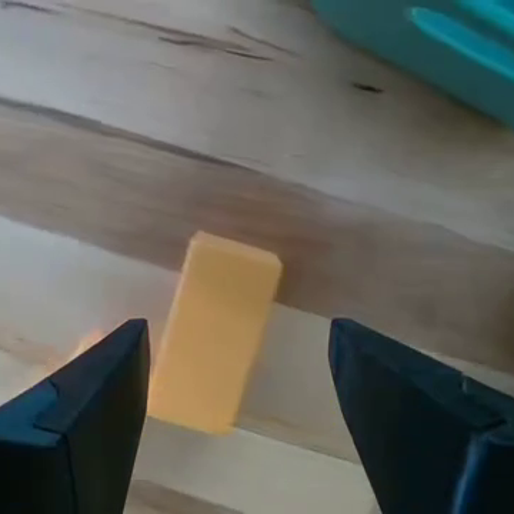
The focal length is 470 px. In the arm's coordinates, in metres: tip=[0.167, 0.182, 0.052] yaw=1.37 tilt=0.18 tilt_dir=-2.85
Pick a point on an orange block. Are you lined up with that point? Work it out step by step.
Orange block: at (232, 271)
Where the gripper would land: (245, 292)
Offset right in the picture: about -0.005 m
Offset up in the picture: about 0.007 m
Picture right, in the arm's axes = (cos(yaw), sin(yaw)) = (cos(1.37), sin(1.37)) = (0.199, 0.980)
Picture up, in the arm's axes = (-sin(yaw), cos(yaw)) = (-0.980, 0.199)
Move = offset right * picture right + offset up * picture up = -0.005 * (0.199, 0.980) + 0.007 * (-0.980, 0.199) = (-0.008, -0.004) m
Target = tip + move = (0.167, 0.182) + (-0.008, -0.004) = (0.159, 0.178) m
Distance to move = sqrt((-0.008)^2 + (-0.004)^2) = 0.009 m
Lined up (within 0.02 m)? 0.009 < 0.02, so yes
